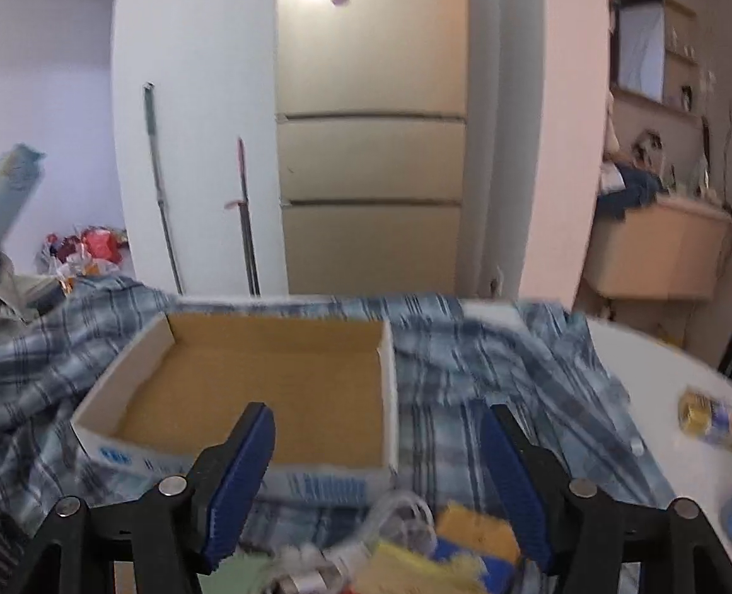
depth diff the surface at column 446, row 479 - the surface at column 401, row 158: -764 mm.
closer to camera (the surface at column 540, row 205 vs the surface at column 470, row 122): The surface at column 540, row 205.
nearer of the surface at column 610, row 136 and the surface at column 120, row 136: The surface at column 610, row 136.
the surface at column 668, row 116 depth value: 1282 mm.
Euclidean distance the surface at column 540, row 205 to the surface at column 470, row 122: 545 mm.
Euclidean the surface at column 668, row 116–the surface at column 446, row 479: 1997 mm.
